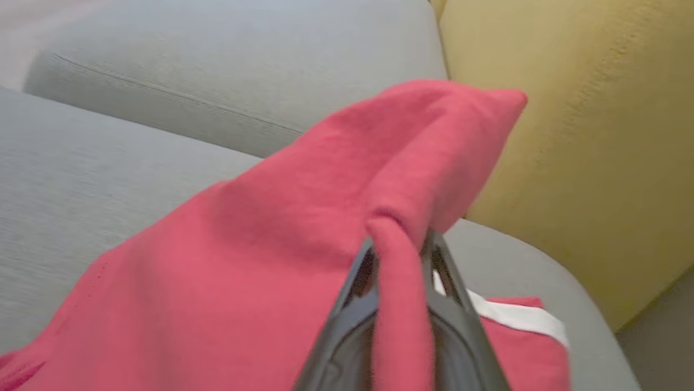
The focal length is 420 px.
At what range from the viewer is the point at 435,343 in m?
0.07

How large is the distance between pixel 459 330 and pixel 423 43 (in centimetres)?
90.2

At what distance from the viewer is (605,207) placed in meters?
0.46

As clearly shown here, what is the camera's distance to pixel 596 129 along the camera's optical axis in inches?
16.42

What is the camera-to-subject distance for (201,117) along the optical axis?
506mm

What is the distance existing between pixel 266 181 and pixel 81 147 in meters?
0.26

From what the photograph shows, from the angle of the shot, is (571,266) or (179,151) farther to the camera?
(571,266)

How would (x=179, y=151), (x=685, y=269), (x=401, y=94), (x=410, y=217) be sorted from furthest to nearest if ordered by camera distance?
(x=685, y=269)
(x=179, y=151)
(x=401, y=94)
(x=410, y=217)

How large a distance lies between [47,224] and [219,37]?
39.9 centimetres

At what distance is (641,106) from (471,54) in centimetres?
46.1

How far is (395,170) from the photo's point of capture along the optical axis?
101 millimetres

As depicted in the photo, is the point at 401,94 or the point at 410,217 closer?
the point at 410,217

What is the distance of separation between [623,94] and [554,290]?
21.0cm

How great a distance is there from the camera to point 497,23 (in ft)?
2.33

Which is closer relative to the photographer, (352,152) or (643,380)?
(352,152)

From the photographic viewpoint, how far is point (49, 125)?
13.44 inches

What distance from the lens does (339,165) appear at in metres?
0.12

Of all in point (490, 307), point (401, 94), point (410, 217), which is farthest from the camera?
point (490, 307)

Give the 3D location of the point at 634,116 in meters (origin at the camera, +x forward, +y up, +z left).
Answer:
(0.397, 0.082, -0.292)

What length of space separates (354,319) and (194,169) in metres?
0.30

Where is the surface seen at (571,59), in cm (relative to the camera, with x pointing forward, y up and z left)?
(42.9, 14.8, -24.2)

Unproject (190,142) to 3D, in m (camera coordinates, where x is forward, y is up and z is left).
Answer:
(0.395, 0.047, 0.139)

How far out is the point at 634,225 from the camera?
0.47 meters
